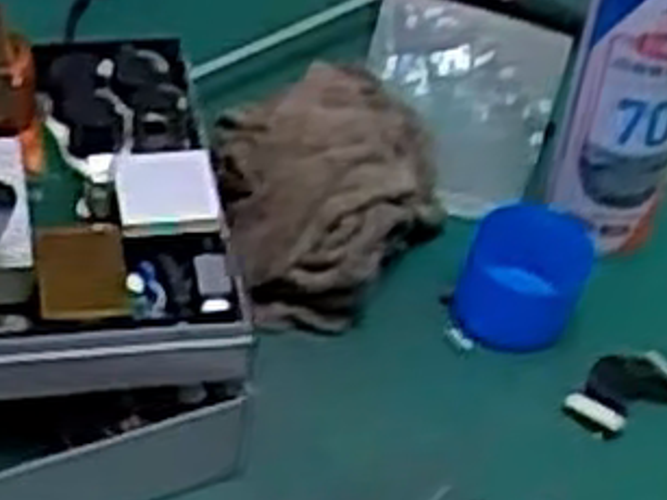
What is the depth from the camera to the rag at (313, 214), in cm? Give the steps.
Edges: (327, 62), (327, 334)
Physical size parallel to the image plane ≈ 15.3 cm
Size in pixels = 334 − 62 = 272 px
Focal length ≈ 1590 px
Depth = focal length × physical size ÷ size in pixels = 1590 × 15.3 ÷ 272 = 89.4 cm
